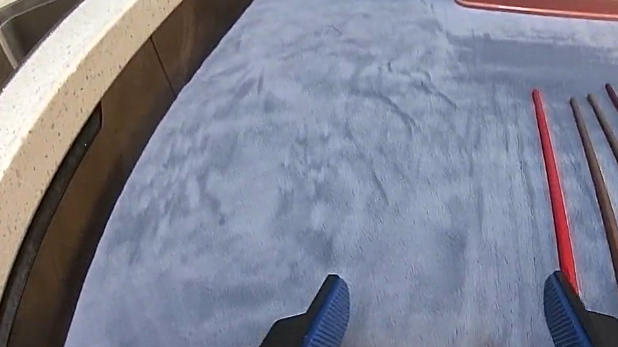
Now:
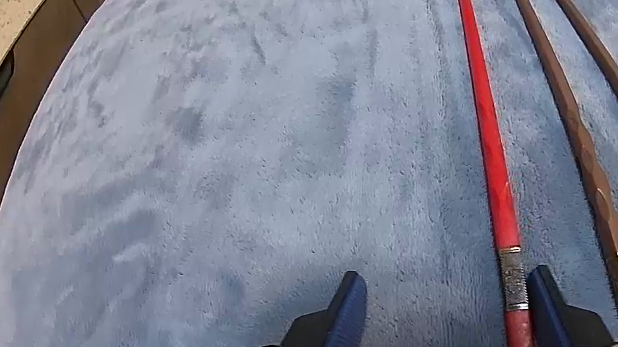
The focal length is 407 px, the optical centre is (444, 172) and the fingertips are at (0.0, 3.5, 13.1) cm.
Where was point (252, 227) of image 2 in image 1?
out of view
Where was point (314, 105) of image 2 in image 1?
[434, 252]
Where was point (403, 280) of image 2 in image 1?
out of view
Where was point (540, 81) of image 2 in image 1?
[604, 247]
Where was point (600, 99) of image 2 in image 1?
out of view
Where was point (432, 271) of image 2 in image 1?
out of view
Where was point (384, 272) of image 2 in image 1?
out of view
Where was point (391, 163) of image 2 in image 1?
[496, 309]
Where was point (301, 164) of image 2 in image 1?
[427, 302]
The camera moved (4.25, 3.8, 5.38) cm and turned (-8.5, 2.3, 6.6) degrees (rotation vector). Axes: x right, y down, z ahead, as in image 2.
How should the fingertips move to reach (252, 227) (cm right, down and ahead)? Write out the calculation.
In image 1: out of view, so can't triangulate
Depth by eye: about 13.0 cm
Right of the camera: about -6.7 cm
Down from the camera: about 1.9 cm
From the fingertips = (right, down, depth) - fingertips = (-6.7, 1.9, 13.0) - (0.0, 3.5, 13.1) = (-6.7, -1.6, -0.1) cm
Would the fingertips close on that exact spot? no
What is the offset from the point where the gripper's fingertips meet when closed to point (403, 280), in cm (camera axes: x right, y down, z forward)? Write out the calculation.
In image 1: out of view, so can't triangulate
Depth by eye: about 12.2 cm
Right of the camera = (x - centre x) * depth / focal length = (403 - 444) * 12.2 / 407 = -1.2 cm
Down from the camera = (y - centre y) * depth / focal length = (280 - 172) * 12.2 / 407 = 3.2 cm
From the fingertips = (right, down, depth) - fingertips = (-1.2, 3.2, 12.2) - (0.0, 3.5, 13.1) = (-1.2, -0.3, -0.9) cm
Would the fingertips close on that exact spot? yes
